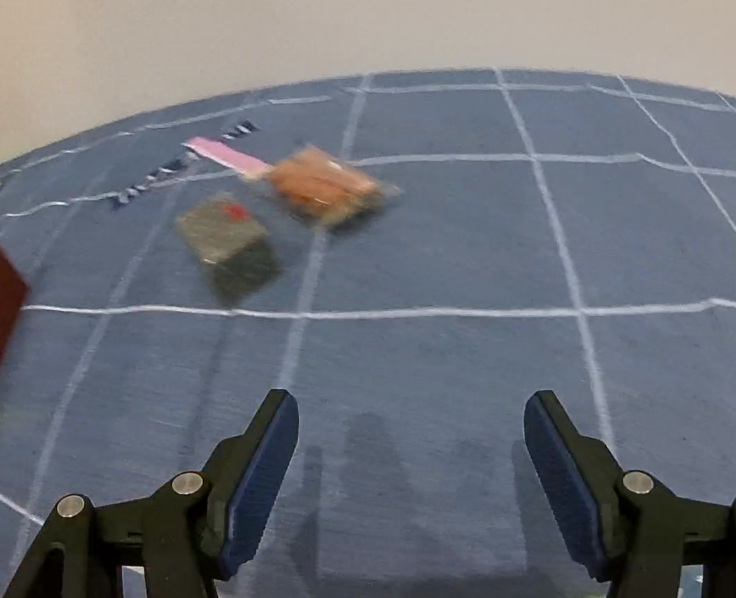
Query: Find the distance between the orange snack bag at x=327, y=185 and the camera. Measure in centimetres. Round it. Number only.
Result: 23
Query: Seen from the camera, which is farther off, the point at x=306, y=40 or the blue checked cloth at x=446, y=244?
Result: point at x=306, y=40
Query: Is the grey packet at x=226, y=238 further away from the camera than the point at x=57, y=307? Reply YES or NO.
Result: NO
